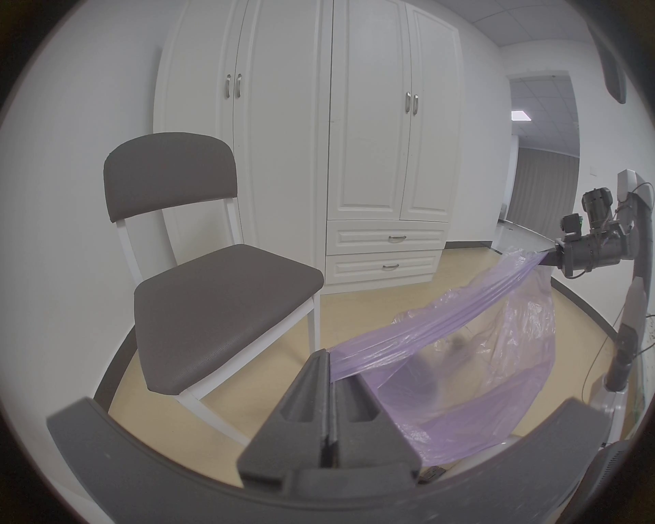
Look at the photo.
**Question:** What's the distance to pixel x=231, y=133 from the camera position?
A. 565 millimetres
B. 1173 millimetres
**Answer:** A. 565 millimetres

**Question:** Farther one, pixel x=399, y=135 or pixel x=313, y=281?
A. pixel x=399, y=135
B. pixel x=313, y=281
**Answer:** A. pixel x=399, y=135

**Question:** I want to know how far pixel x=366, y=147 is from the camera.
A. 1856 millimetres
B. 1137 millimetres
C. 697 millimetres
D. 427 millimetres
**Answer:** C. 697 millimetres

**Question:** Please determine whether pixel x=466, y=231 is closer to the camera than pixel x=378, y=222.
A. Yes
B. No
**Answer:** B. No

